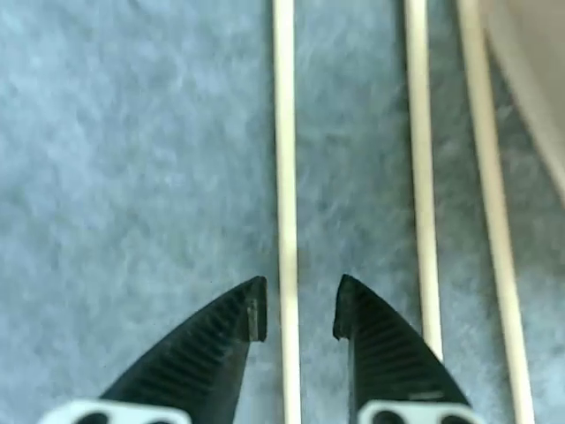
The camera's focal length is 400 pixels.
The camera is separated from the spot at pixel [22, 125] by 4.6 inches.
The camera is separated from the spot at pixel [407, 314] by 5.3 inches.
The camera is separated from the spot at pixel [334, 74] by 4.7 inches.
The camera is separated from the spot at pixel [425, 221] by 5.0 inches.
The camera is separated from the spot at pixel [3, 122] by 4.6 inches.
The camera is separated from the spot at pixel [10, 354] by 5.1 inches.
